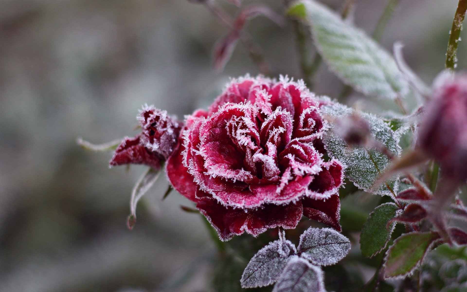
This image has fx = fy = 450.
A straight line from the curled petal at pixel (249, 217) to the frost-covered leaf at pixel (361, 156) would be 3.7 centimetres long.
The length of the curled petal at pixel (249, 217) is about 2.5 centimetres.
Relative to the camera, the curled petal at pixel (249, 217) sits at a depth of 12.0 centimetres.
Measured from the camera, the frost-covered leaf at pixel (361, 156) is 12.8 centimetres away.
